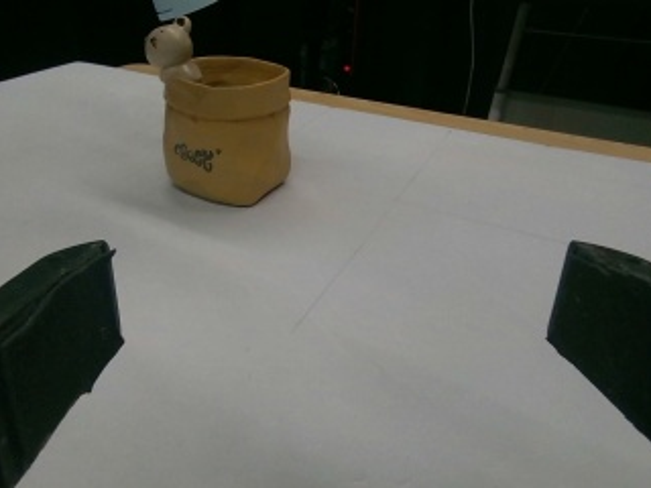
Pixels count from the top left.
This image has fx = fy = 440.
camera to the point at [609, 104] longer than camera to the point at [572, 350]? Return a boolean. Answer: true
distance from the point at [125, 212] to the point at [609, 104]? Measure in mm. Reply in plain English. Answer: Best guess: 1606 mm.
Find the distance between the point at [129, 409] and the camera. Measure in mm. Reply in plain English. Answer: Maybe 159 mm.
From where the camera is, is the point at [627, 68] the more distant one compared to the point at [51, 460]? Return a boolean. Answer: true
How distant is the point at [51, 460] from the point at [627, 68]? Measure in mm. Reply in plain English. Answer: About 1707 mm.
